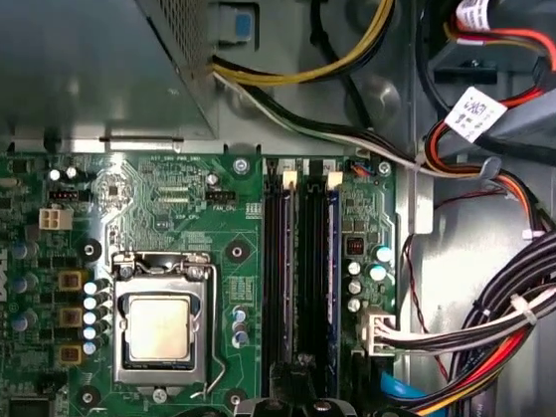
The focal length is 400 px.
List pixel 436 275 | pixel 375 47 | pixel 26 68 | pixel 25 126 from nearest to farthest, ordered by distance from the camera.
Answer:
pixel 26 68 → pixel 375 47 → pixel 25 126 → pixel 436 275

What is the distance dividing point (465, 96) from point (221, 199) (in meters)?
0.117

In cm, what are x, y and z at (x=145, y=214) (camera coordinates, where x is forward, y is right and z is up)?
(19.8, -6.7, -0.3)

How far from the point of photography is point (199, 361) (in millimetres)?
191

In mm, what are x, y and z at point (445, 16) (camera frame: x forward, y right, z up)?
(169, 70, 80)

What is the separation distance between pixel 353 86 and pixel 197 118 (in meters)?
0.090

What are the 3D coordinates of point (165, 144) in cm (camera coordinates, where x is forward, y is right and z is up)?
(20.5, -5.9, 3.3)

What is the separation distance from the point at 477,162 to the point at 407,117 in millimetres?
47

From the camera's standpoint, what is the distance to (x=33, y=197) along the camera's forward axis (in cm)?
19.6

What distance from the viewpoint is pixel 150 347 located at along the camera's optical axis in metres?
0.189

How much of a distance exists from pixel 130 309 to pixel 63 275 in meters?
0.037

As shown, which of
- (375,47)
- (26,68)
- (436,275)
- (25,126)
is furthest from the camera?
(436,275)

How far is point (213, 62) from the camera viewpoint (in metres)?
0.190

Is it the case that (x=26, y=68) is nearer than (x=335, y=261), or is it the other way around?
(x=26, y=68)

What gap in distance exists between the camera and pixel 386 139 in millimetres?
214

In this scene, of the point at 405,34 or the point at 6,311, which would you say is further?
the point at 405,34

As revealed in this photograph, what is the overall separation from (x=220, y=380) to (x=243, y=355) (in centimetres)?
1.7

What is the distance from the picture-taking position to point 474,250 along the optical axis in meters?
0.219

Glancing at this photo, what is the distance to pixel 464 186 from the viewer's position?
21.7 cm

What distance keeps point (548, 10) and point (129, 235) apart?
20.3 centimetres

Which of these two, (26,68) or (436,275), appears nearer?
(26,68)

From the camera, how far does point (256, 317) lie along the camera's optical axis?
19.6 cm

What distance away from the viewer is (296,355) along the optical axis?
7.55 inches
